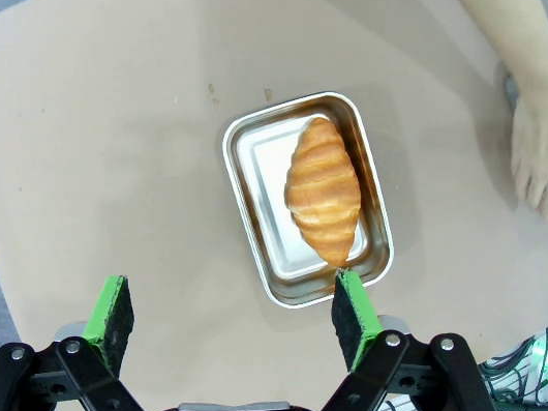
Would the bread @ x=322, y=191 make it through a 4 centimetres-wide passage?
No
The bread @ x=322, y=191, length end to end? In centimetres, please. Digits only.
13.6
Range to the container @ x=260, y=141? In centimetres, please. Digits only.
36.8
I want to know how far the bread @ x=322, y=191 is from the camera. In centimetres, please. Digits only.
33.1
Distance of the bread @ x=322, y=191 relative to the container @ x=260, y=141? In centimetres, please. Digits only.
8.0
